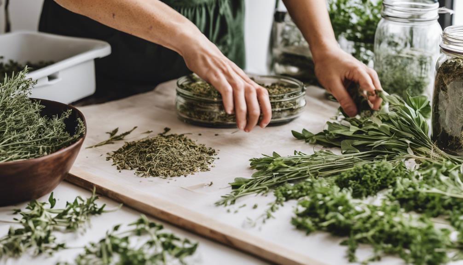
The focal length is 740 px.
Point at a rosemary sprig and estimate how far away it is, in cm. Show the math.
Position in the image: (112, 138)
Opposite edges: (85, 148), (136, 127)
Size in pixels = √((136 − 85)² + (148 − 127)²) = 55 px
Real size ≈ 7.4 cm
Distance from the camera = focal length × real size / size in pixels = 740 × 7.4 / 55 = 99.6 cm
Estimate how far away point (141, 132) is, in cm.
103.4
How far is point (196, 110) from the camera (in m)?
1.040
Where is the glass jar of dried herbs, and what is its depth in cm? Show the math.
Position in the image: (213, 110)
Opposite edges: (175, 103), (304, 98)
Size in pixels = √((304 − 175)² + (103 − 98)²) = 129 px
Real size ≈ 18.1 cm
Distance from the camera = focal length × real size / size in pixels = 740 × 18.1 / 129 = 103.8 cm
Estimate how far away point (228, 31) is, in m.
1.245
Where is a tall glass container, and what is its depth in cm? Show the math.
Position in the image: (291, 51)
Opposite edges: (275, 12), (306, 85)
Size in pixels = √((306 − 275)² + (85 − 12)²) = 79 px
Real size ≈ 13.0 cm
Distance from the camera = focal length × real size / size in pixels = 740 × 13.0 / 79 = 121.8 cm
